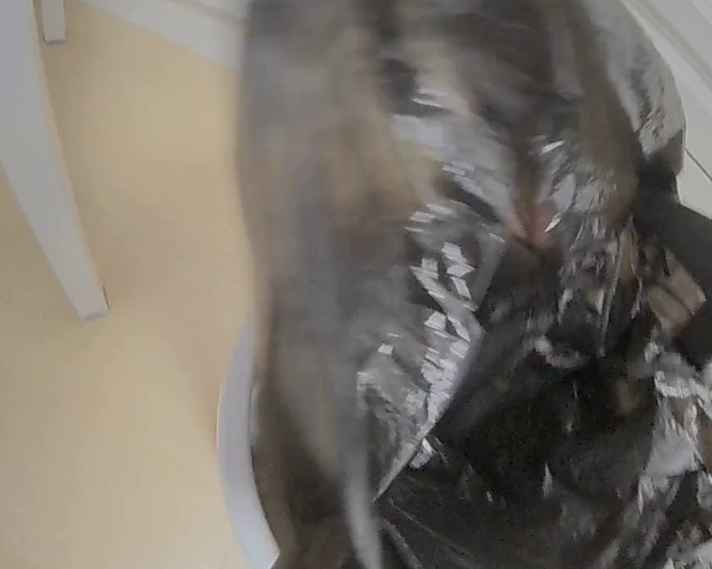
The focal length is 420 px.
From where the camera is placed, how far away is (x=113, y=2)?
0.443 meters

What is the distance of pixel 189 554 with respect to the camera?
1.005 ft

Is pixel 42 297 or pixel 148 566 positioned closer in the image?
pixel 148 566

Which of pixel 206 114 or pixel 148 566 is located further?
pixel 206 114

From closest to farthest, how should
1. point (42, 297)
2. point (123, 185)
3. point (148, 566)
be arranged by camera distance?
1. point (148, 566)
2. point (42, 297)
3. point (123, 185)

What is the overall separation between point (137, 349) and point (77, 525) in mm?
160

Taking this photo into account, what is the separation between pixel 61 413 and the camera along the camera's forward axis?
30.2 centimetres

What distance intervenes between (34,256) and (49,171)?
0.778 ft

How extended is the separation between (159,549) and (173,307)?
0.710 feet

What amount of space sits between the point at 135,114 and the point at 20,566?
46.1 cm

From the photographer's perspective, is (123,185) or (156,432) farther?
(123,185)

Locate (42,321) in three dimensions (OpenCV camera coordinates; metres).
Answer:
(-0.277, 0.031, 0.320)

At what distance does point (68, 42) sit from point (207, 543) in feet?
1.923

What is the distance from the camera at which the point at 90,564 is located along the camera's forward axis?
0.876ft

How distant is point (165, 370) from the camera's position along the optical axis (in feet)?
1.156

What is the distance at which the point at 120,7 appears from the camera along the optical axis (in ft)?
1.477

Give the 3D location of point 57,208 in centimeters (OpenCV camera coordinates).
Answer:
(-15.2, -4.0, 18.7)

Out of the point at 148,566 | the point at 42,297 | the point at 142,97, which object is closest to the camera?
the point at 148,566

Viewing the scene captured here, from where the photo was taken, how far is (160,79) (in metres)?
0.456

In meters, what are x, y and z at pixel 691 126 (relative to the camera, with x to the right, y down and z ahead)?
(0.344, -0.164, 0.352)

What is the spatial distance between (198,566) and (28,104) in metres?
0.359

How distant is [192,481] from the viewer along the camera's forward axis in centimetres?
32.6

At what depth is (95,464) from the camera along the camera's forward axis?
299mm
